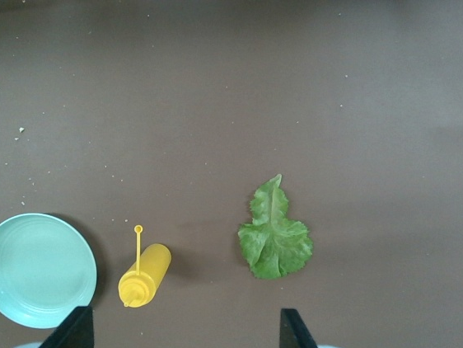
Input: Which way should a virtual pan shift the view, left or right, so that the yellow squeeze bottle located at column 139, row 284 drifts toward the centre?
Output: left
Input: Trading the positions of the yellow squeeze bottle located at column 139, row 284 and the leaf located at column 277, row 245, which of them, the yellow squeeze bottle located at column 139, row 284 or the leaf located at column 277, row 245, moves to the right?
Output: the yellow squeeze bottle
